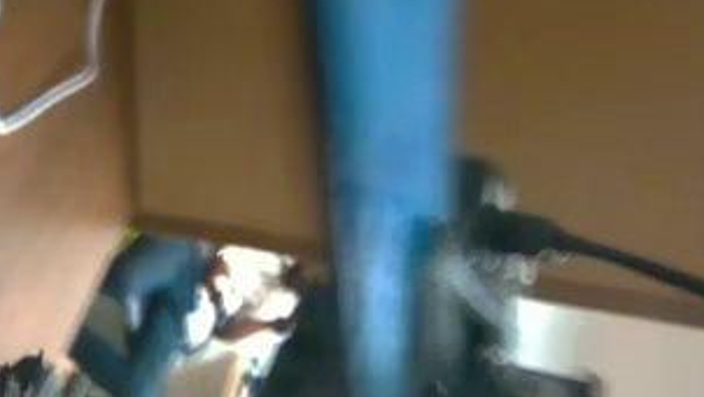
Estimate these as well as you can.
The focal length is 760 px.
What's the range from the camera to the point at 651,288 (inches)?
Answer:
37.9 in
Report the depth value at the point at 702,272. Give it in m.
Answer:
0.940 m
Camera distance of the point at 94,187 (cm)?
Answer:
77.5 cm
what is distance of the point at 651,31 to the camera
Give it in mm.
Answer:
794 mm
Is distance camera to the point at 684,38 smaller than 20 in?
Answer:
no
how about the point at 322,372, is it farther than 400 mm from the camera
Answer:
no
